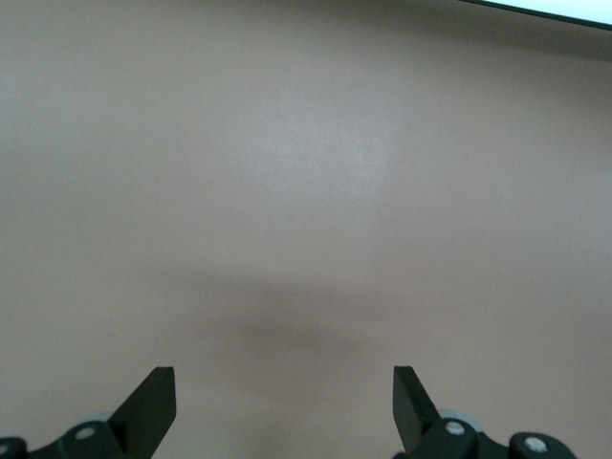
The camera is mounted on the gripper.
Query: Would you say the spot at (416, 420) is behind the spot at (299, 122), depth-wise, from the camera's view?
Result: no
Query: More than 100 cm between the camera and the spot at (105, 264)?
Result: no
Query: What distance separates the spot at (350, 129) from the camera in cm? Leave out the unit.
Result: 58.6
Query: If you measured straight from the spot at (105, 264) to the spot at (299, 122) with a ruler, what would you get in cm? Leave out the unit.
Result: 39.5
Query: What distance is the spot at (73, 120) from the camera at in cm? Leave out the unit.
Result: 58.7
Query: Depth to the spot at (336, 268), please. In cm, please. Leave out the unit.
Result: 60.9
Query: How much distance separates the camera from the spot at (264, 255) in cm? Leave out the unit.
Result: 60.8
